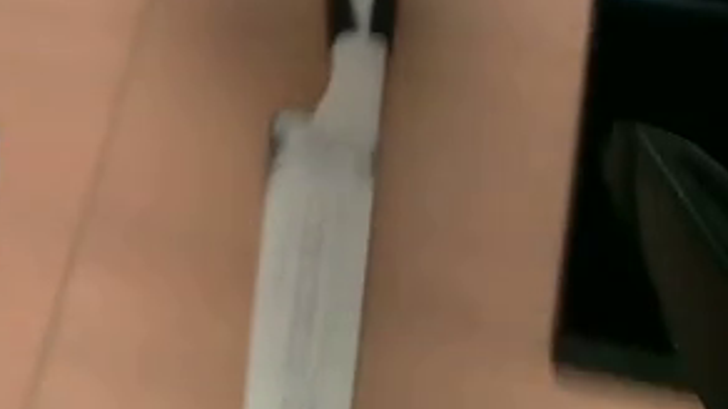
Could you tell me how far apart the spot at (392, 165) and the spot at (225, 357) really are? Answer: About 4.1 inches
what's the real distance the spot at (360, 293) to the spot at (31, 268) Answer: About 5.3 inches
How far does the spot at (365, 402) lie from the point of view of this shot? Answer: About 12.5 inches
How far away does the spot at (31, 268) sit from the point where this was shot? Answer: About 12.6 inches
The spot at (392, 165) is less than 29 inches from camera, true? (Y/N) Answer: Y
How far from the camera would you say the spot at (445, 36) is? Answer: About 14.2 inches
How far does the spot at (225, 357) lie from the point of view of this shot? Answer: About 12.5 inches
